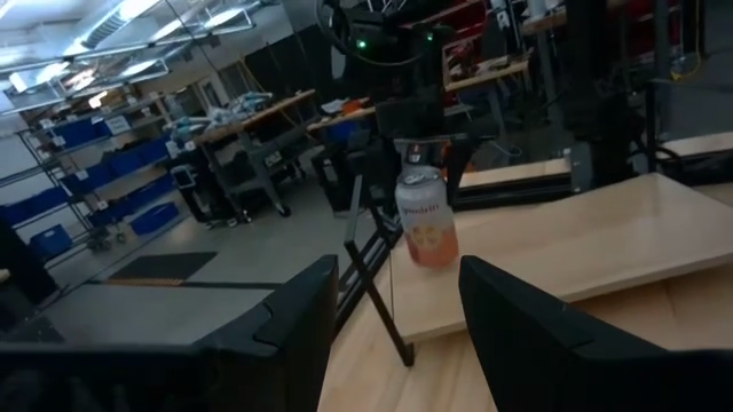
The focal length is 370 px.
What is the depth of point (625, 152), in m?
0.57
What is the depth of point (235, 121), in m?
3.55
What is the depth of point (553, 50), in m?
2.46
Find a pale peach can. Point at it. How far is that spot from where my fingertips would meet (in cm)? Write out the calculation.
Where the fingertips would meet: at (403, 274), depth ≈ 11.0 cm
Pale peach can: at (426, 213), depth ≈ 44.0 cm
Forward = object depth - fingertip depth = 44.0 - 11.0 = 33.0 cm
Right of the fingertips ≈ 5.8 cm
Down from the fingertips ≈ -1.4 cm
Straight-line distance = √(forward² + right² + down²) = √(33.0² + 5.8² + (-1.4)²) = 33.5 cm
